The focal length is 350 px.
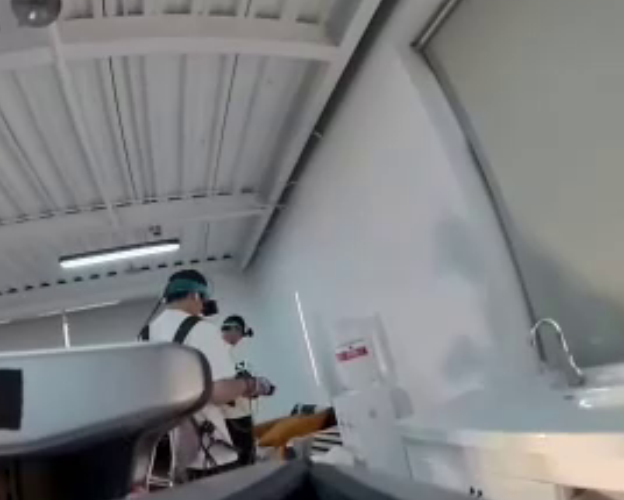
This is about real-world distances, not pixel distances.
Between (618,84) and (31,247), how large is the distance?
4122 mm

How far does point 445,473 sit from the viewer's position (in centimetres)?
94.5

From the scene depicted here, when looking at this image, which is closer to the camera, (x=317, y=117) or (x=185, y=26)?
(x=185, y=26)

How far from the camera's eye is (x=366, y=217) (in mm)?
2096

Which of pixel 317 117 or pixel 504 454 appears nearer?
pixel 504 454

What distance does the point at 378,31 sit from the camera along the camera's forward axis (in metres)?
1.762

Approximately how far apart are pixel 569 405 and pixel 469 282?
2.143 feet

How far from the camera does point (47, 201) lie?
2.446 m

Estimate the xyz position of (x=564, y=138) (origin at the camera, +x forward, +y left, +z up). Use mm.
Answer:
(1087, -896, 425)

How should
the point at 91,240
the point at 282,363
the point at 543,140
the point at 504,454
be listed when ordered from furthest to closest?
the point at 282,363
the point at 91,240
the point at 543,140
the point at 504,454

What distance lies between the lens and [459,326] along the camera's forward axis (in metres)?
1.475

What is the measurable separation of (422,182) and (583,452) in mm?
1313

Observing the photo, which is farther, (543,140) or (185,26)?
(185,26)

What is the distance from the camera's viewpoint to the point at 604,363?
3.163ft

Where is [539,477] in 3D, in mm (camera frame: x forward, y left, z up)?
(635, -540, -529)

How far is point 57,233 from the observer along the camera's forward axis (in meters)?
2.608

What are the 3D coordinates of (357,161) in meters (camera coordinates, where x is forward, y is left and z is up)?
(2.124, -0.272, 0.541)

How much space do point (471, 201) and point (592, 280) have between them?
0.576 meters

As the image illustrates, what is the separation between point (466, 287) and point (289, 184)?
2.087 metres

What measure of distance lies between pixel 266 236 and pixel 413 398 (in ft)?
8.366

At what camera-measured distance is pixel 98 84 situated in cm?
175.4

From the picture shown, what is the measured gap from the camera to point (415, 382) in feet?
5.875

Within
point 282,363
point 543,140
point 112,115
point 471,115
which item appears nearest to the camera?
point 543,140
